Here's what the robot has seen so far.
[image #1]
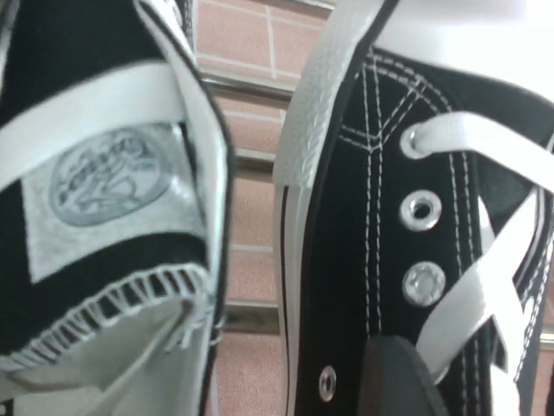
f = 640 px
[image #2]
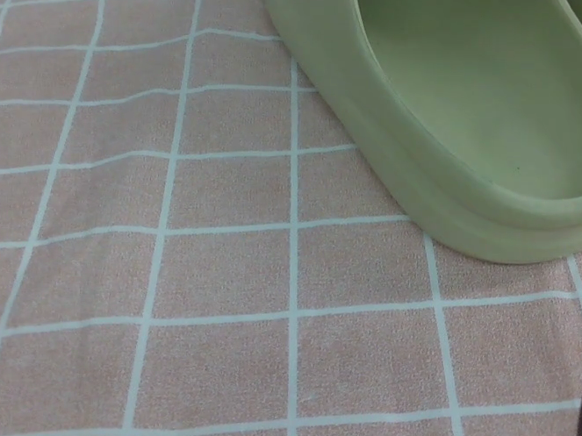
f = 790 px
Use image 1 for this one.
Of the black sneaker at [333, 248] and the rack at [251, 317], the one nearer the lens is the black sneaker.
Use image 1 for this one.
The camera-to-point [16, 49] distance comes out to 11.5 centimetres.
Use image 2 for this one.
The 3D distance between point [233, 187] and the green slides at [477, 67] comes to 11.0 centimetres.
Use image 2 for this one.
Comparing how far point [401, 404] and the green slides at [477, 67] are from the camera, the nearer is point [401, 404].
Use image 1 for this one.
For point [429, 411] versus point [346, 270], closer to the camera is point [429, 411].
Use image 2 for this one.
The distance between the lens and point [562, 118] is 28.8 centimetres.
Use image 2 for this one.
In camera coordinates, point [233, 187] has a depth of 31.0 centimetres.
